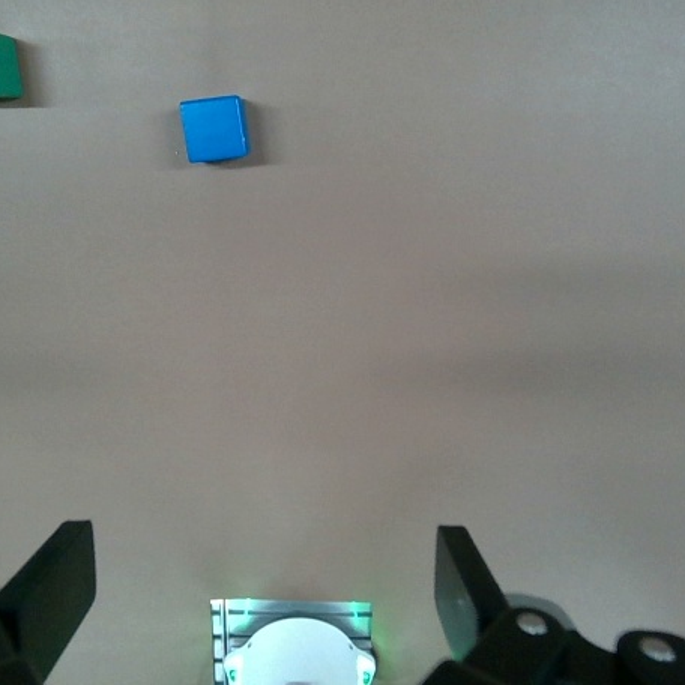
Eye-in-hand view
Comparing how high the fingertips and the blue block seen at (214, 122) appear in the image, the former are lower.
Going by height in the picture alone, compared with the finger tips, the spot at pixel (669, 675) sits lower.
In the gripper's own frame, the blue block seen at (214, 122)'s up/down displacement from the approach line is 0.183 m up.
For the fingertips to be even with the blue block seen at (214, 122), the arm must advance 0.305 m.
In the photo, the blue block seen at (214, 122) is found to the left of the gripper.
